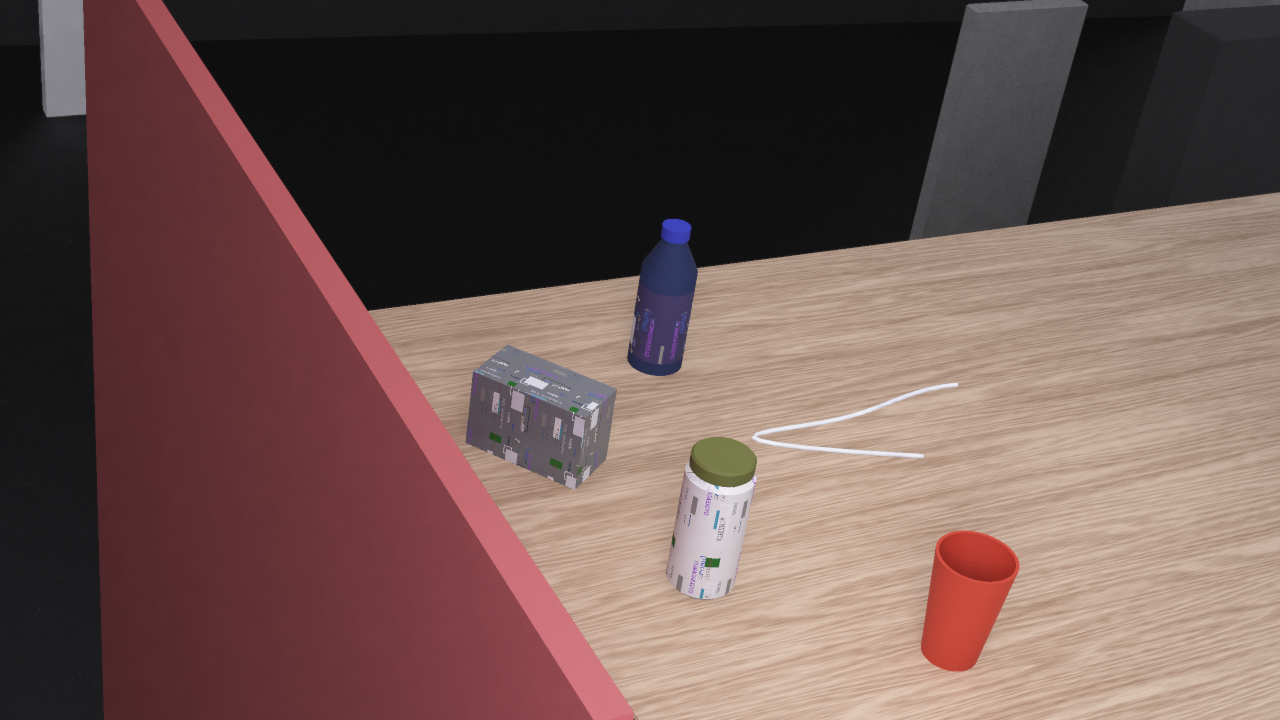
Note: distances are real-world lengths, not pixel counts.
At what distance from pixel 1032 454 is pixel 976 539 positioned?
0.343 metres

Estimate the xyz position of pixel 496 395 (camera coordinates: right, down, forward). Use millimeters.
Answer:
(-137, 34, 1713)

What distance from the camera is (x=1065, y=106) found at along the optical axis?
499.6 centimetres

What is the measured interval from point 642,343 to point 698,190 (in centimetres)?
237.7

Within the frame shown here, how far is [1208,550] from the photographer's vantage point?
1.778 meters

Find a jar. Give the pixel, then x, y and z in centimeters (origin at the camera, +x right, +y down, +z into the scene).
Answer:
(711, 518), at (6.2, 13.7, 155.0)

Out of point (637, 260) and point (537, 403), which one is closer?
point (537, 403)

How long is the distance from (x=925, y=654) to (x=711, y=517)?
0.228 metres

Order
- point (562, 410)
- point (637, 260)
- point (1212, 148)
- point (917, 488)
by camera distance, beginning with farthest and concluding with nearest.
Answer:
point (637, 260), point (1212, 148), point (917, 488), point (562, 410)

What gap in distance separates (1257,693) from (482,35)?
3.596 meters

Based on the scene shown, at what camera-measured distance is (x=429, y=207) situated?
13.069ft

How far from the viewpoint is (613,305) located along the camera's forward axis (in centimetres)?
202.4

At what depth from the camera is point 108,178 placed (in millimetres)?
1638

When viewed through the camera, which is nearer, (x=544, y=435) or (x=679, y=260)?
(x=544, y=435)

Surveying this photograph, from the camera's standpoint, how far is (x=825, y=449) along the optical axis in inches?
72.04

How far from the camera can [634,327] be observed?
190.1 cm

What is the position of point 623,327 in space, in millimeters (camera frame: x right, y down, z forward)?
(-18, -36, 1987)

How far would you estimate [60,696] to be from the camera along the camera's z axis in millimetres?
2577
